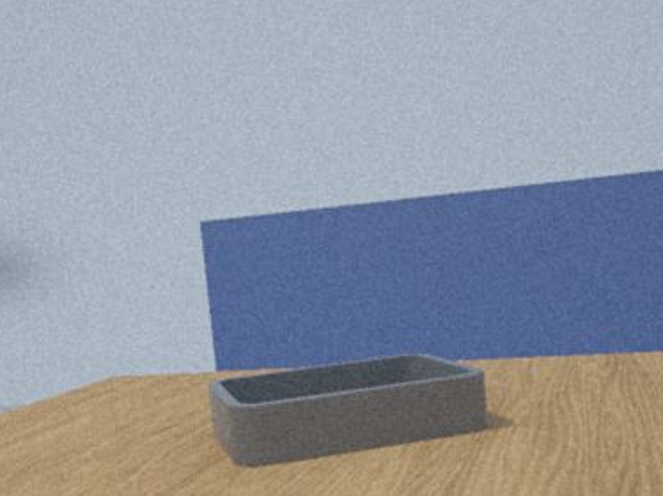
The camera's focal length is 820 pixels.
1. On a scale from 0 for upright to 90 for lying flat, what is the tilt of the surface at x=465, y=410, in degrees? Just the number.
0
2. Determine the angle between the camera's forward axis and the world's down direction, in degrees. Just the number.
90
